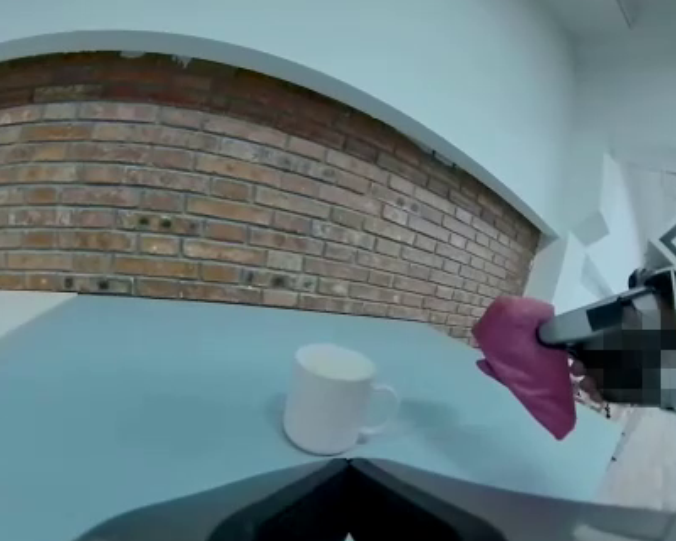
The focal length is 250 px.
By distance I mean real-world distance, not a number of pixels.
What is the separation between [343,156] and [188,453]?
834 mm

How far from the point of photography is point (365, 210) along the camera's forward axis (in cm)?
85.9

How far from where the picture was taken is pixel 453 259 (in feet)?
3.470

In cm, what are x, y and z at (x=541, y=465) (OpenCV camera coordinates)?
(26.5, 23.2, 21.1)

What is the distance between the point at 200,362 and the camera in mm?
343

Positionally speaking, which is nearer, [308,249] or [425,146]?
[308,249]

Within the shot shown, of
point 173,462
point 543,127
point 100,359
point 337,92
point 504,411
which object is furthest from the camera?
point 543,127

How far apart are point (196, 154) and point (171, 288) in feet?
1.197

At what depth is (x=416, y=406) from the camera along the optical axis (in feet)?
1.094

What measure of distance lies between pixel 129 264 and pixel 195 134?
384mm

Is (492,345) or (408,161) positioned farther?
(408,161)

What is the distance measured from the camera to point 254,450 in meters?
0.196

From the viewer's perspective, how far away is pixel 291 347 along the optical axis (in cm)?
47.7

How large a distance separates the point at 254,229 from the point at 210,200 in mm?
143

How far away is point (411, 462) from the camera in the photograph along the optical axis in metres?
0.213

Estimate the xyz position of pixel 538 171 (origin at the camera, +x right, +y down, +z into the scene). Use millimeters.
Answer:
(952, -525, 1063)

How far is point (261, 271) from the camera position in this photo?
738 mm

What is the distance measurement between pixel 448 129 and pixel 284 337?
2.744 feet

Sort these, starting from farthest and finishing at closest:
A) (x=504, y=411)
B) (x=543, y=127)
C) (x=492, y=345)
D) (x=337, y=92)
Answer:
(x=543, y=127) → (x=337, y=92) → (x=504, y=411) → (x=492, y=345)

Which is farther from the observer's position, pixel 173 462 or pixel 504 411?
pixel 504 411

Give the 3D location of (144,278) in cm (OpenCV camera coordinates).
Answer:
(-51.9, -0.1, 60.2)

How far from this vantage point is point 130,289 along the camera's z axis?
58.7 cm

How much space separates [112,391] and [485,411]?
0.542 metres
